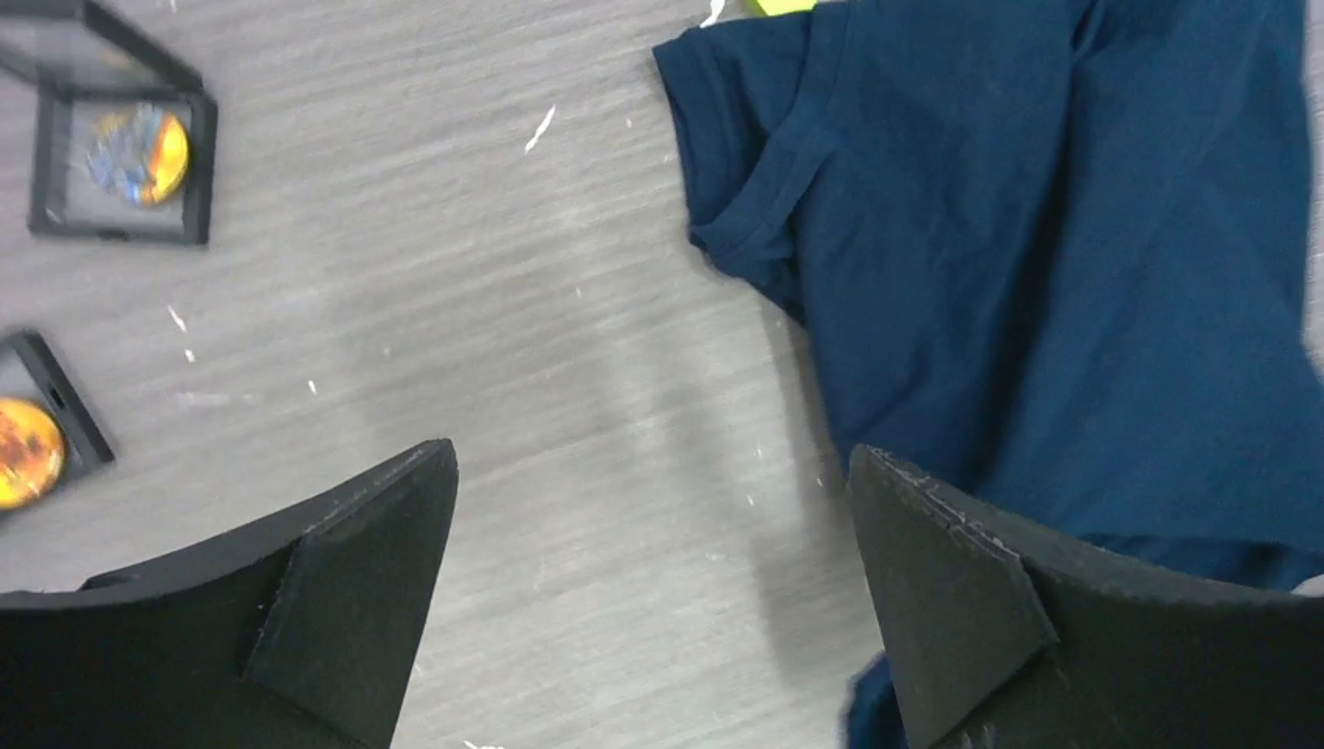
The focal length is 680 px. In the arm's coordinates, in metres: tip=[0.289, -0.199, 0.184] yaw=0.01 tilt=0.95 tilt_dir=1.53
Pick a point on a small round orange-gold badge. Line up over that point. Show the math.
Small round orange-gold badge: at (22, 453)
Where the gripper would land: (627, 441)
Offset right in the picture ≈ -0.255 m
Offset up in the picture ≈ -0.003 m
Picture right, in the arm's axes = (cos(yaw), sin(yaw)) = (cos(0.01), sin(0.01)) = (1.000, 0.010)
Picture up, in the arm's axes = (-sin(yaw), cos(yaw)) = (-0.010, 1.000)
Move = offset right × picture right + offset up × picture up = -0.255 × (1.000, 0.010) + (-0.003) × (-0.010, 1.000) = (-0.255, -0.006) m
Goal = tip + move = (0.289, -0.199) + (-0.255, -0.006) = (0.034, -0.205) m
Length of the move = √((-0.255)² + (-0.006)²) = 0.255 m
Lined up already (within 0.02 m)? 0.255 ≥ 0.02, so no
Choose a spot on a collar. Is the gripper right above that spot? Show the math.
Collar: at (761, 200)
Where the gripper would land: (627, 441)
Offset right in the picture ≈ 0.062 m
Offset up in the picture ≈ 0.113 m
Picture right, in the arm's axes = (cos(yaw), sin(yaw)) = (cos(0.01), sin(0.01)) = (1.000, 0.010)
Picture up, in the arm's axes = (-sin(yaw), cos(yaw)) = (-0.010, 1.000)
Move = offset right × picture right + offset up × picture up = 0.062 × (1.000, 0.010) + 0.113 × (-0.010, 1.000) = (0.061, 0.114) m
Goal = tip + move = (0.289, -0.199) + (0.061, 0.114) = (0.350, -0.085) m
Length of the move = √(0.061² + 0.114²) = 0.129 m
Lined up (within 0.02 m)? 0.129 ≥ 0.02, so no
